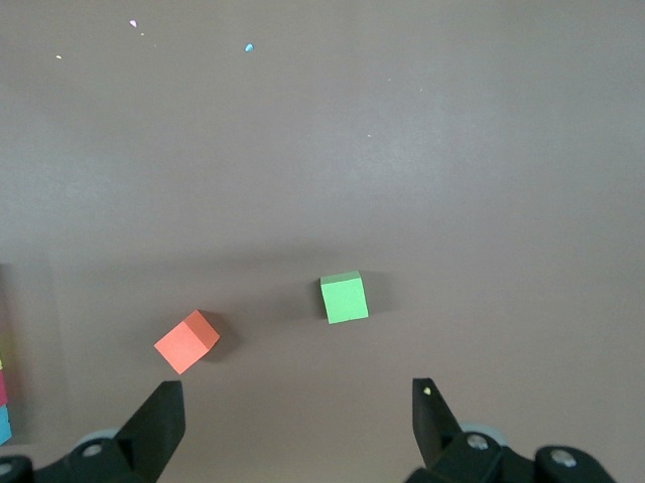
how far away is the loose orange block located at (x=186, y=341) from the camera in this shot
Along the camera's viewing axis, the loose orange block located at (x=186, y=341) is 22.6 in out.

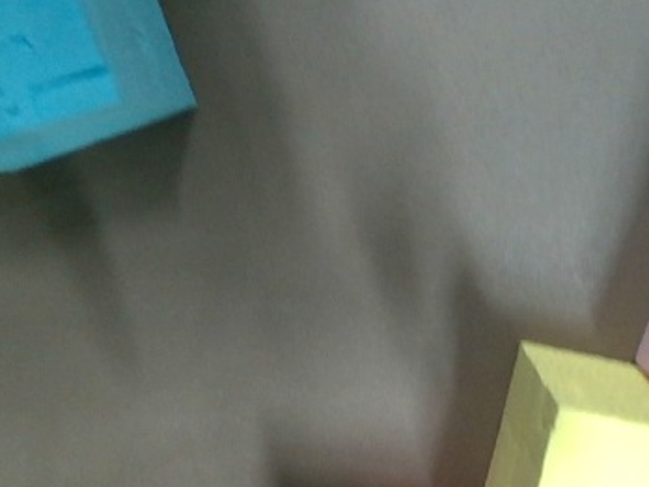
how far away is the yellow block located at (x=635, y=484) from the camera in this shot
Along the camera's viewing axis, the yellow block located at (x=635, y=484) is 6.6 in out.

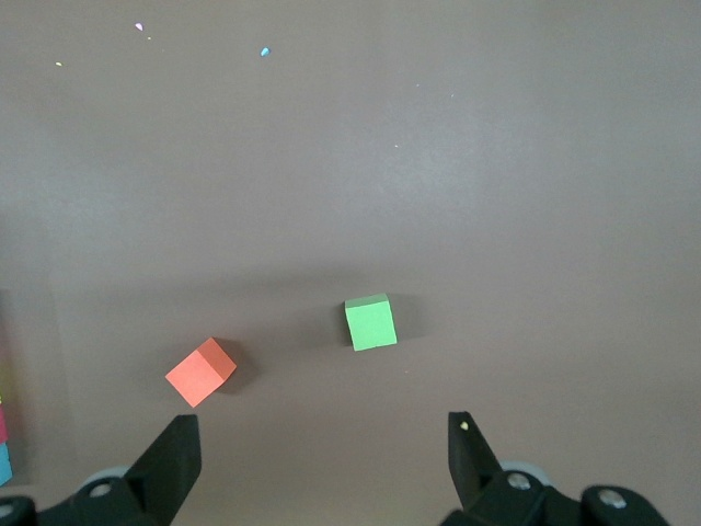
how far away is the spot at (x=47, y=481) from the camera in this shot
Along the camera's viewing axis, the spot at (x=47, y=481) is 26.1 in out.

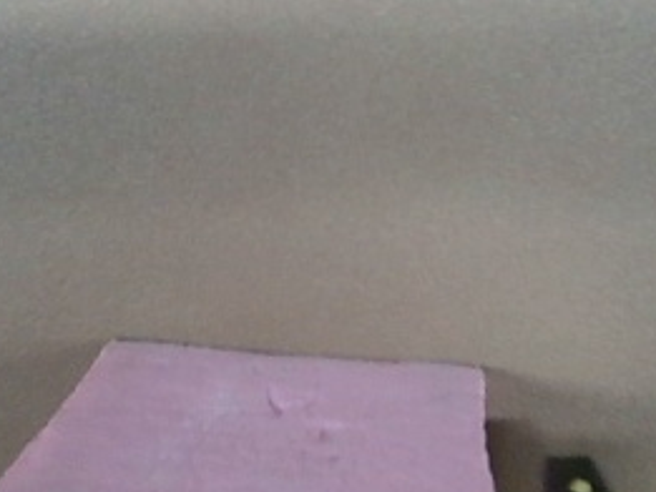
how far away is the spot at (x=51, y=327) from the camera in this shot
Along the camera's viewing axis, the spot at (x=51, y=327) is 6.6 in out.

